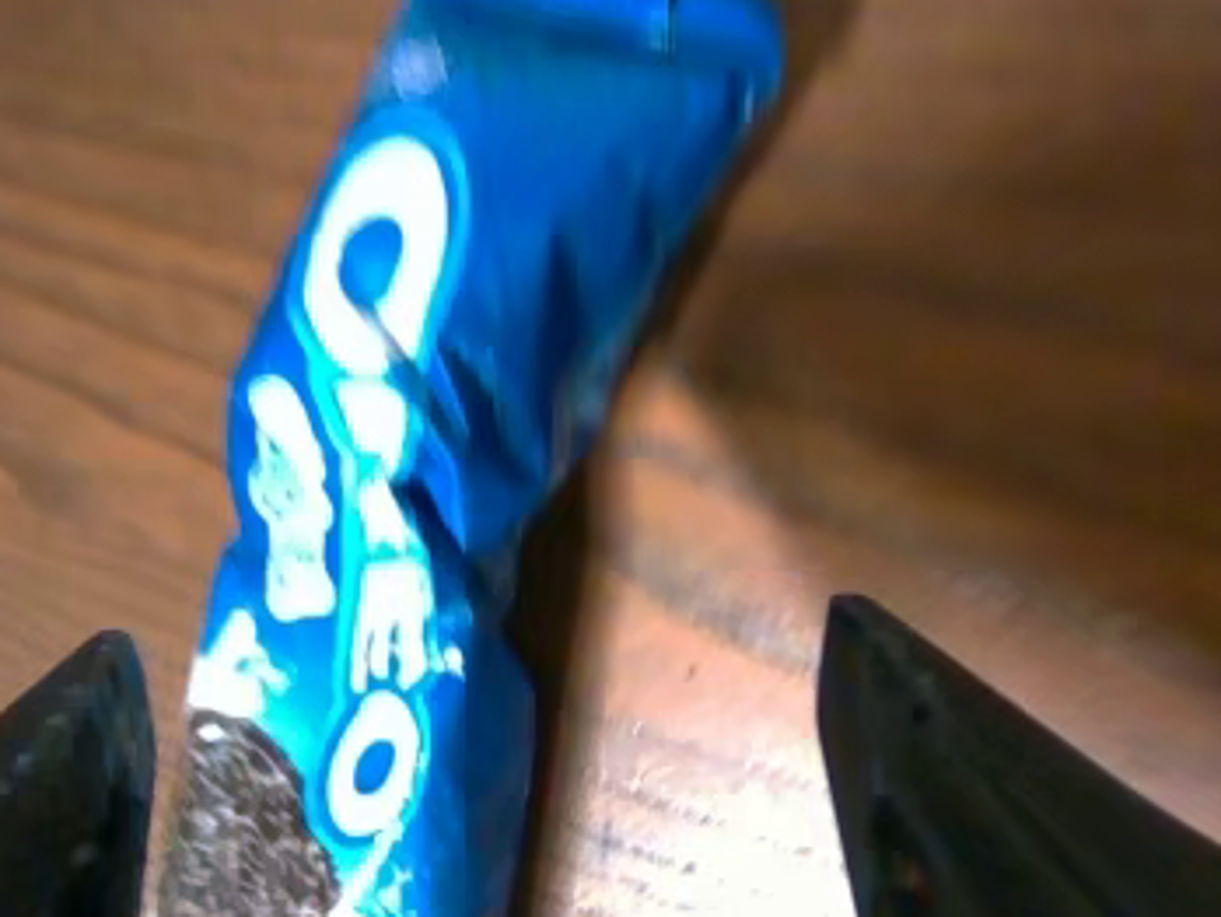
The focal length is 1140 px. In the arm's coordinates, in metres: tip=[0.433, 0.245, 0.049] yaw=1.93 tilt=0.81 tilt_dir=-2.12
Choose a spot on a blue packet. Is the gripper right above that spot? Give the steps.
Blue packet: pixel (572, 92)
Going straight down, the gripper lands at: (704, 649)
Error right in the image ≈ -0.005 m
Error up in the image ≈ 0.066 m
Image right, in the arm's axes = (cos(yaw), sin(yaw)) = (cos(1.93), sin(1.93)) = (-0.352, 0.936)
Image up, in the arm's axes = (-sin(yaw), cos(yaw)) = (-0.936, -0.352)
Move = error right · image right + error up · image up = -0.005 · (-0.352, 0.936) + 0.066 · (-0.936, -0.352) = (-0.060, -0.028) m
New position = tip + move = (0.433, 0.245) + (-0.060, -0.028) = (0.373, 0.217) m
Length of the move = √((-0.060)² + (-0.028)²) = 0.066 m
Lined up (within 0.02 m)? 0.066 ≥ 0.02, so no
